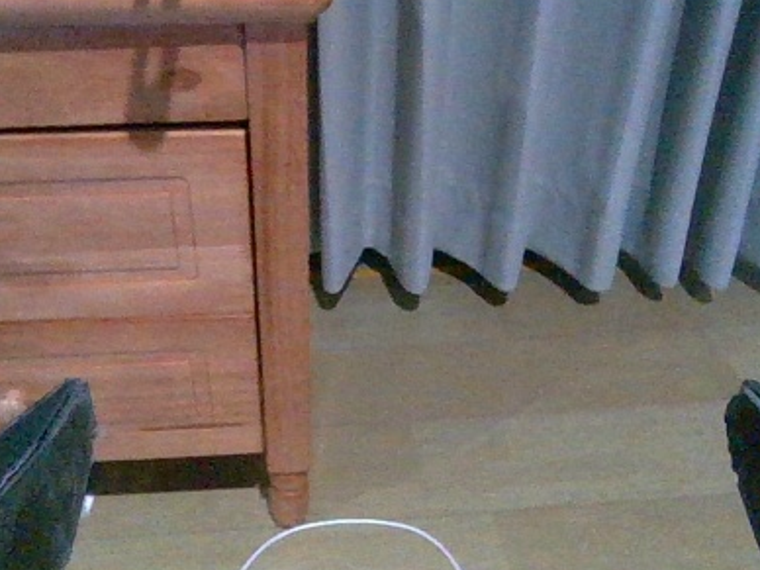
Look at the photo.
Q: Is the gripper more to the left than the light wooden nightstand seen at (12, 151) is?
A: nope
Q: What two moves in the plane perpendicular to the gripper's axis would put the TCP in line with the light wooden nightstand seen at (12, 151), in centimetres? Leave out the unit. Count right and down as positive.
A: [-21.5, 12.9]
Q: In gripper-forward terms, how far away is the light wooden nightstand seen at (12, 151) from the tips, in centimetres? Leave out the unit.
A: 37.1
